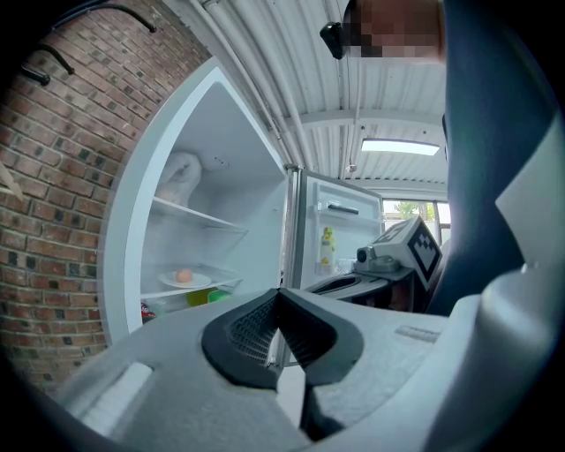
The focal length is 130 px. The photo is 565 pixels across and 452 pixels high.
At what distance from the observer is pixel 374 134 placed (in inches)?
61.21

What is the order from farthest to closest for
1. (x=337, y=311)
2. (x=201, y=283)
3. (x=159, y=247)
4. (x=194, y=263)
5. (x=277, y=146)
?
(x=277, y=146), (x=194, y=263), (x=159, y=247), (x=201, y=283), (x=337, y=311)

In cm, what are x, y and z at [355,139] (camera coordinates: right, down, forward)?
(114.5, -134.3, 172.6)

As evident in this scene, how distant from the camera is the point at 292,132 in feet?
5.229

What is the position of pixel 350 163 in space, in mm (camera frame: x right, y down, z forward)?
(1308, -1176, 2283)

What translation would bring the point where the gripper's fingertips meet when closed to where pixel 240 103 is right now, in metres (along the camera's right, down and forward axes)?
(-0.101, -0.324, 0.120)

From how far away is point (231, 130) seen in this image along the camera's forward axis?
0.293 m

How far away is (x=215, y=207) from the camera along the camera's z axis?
621 millimetres

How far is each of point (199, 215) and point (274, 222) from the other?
0.274 metres

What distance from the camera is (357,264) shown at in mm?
171

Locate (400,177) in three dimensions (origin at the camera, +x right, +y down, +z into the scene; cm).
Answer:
(270.7, -109.2, 237.0)

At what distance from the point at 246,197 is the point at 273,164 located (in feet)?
0.658

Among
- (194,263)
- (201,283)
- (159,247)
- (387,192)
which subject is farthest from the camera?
(387,192)

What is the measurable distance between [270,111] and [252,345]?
171.2 centimetres

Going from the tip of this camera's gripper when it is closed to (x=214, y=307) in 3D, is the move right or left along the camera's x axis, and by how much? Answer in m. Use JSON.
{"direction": "left", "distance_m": 0.051}

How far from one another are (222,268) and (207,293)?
0.126 metres

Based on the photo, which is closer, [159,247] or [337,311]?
[337,311]

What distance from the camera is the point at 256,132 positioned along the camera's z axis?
0.309 meters

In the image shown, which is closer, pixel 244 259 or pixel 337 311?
pixel 337 311

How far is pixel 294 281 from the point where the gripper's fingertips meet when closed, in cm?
36.5

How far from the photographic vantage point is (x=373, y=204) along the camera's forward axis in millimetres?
585

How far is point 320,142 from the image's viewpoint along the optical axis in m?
1.960

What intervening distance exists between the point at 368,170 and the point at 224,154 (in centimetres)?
302.3

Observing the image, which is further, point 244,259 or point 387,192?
point 387,192

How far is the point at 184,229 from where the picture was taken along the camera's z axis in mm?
529

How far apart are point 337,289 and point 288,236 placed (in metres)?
0.366

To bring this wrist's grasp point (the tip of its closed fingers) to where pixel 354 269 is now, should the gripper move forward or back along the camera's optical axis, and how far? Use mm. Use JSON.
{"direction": "forward", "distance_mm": 64}
